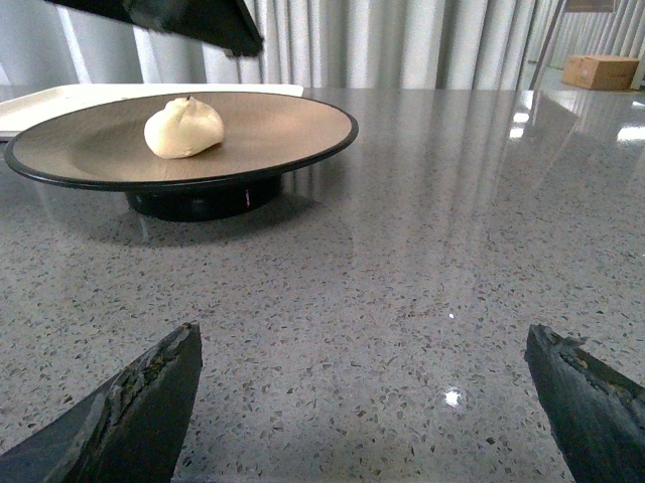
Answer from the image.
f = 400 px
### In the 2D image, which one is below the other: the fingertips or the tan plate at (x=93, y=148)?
the fingertips

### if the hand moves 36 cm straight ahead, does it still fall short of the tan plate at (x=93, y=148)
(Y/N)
N

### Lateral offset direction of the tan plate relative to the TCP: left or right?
left

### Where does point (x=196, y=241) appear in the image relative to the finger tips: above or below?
above

